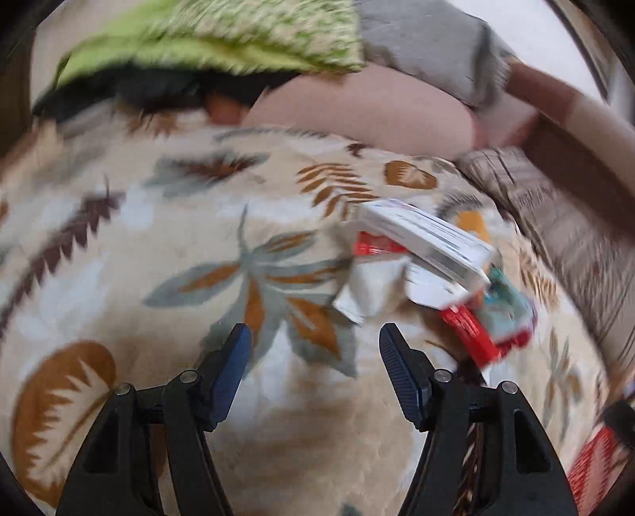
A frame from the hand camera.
i need the depth for the spot at pixel (x=166, y=197)
Maybe 209 millimetres.
dist the leaf-patterned blanket seen at (x=167, y=221) to the white box seen at (x=427, y=241)?
Roughly 213 millimetres.
In this picture, how far from the camera is the spot at pixel (x=500, y=292)?
Its depth is about 180 millimetres.
Checking: how far is the white box seen at (x=427, y=241) from my camera right now?
The camera is 155 millimetres from the white box seen at (x=427, y=241).
From this vantage point, how far off is the leaf-patterned blanket seen at (x=167, y=221)?
Estimated at 188 millimetres.
What is the range offset of the spot at pixel (x=143, y=156) behind the spot at pixel (x=350, y=407)?
Just about 127 millimetres.
depth of the spot at pixel (x=372, y=90)
I'd estimate 436 millimetres.
How far is the spot at pixel (x=252, y=255) from me, looking through this camera?
Close to 188 millimetres.
